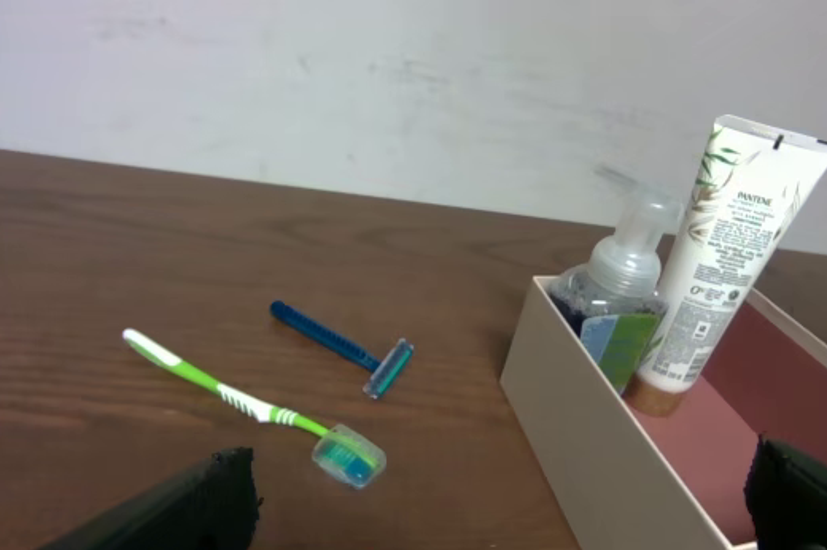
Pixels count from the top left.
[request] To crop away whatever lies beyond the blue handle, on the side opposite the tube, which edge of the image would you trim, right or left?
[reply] Left
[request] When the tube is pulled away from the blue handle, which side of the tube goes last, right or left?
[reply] Left
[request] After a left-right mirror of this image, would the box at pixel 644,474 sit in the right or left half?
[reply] Left
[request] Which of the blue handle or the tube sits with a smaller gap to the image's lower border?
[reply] The blue handle
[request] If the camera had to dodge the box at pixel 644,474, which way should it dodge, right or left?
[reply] Left
